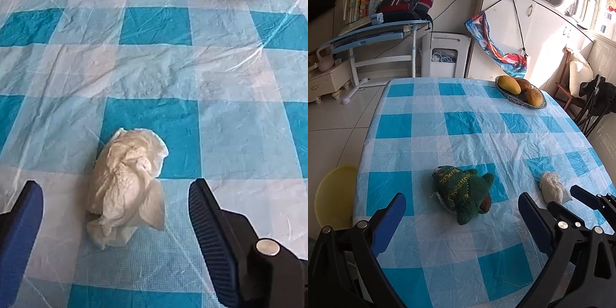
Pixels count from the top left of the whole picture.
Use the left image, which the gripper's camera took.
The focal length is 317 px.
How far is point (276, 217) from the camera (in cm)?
12.9
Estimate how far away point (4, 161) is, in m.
0.166
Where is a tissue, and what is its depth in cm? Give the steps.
Location: (126, 186)
Opposite edges: (88, 186), (162, 191)
Apparent span = sqrt((162 - 88)**2 + (191 - 186)**2) = 74 px
True span ~ 3.3 cm
Distance from the camera = focal length * true span / apparent span = 317 * 3.3 / 74 = 14.1 cm
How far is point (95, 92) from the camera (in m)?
0.198
